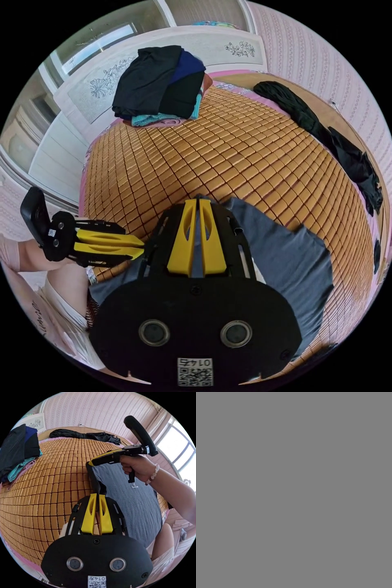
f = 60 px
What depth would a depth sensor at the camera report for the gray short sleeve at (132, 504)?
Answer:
Roughly 23.4 centimeters
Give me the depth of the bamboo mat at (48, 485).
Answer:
Roughly 17.6 centimeters
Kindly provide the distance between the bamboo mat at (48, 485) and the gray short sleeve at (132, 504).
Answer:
Roughly 34.3 centimeters
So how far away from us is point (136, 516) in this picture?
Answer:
Roughly 21.0 centimeters
